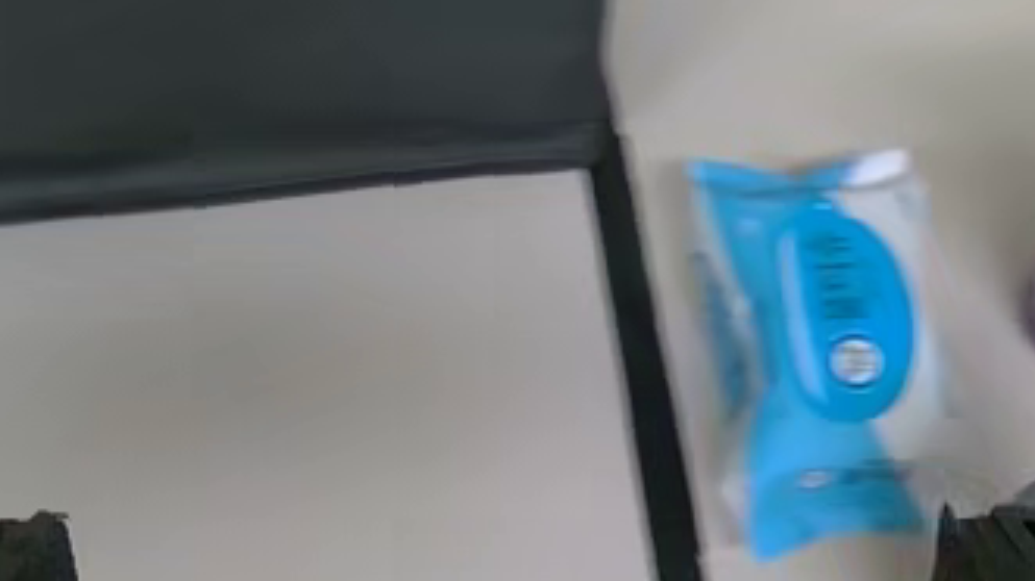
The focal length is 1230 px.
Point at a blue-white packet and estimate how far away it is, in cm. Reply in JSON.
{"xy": [839, 429], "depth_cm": 40.2}
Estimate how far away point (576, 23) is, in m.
0.43
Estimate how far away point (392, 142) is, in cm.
47.6
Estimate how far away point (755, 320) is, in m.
0.42
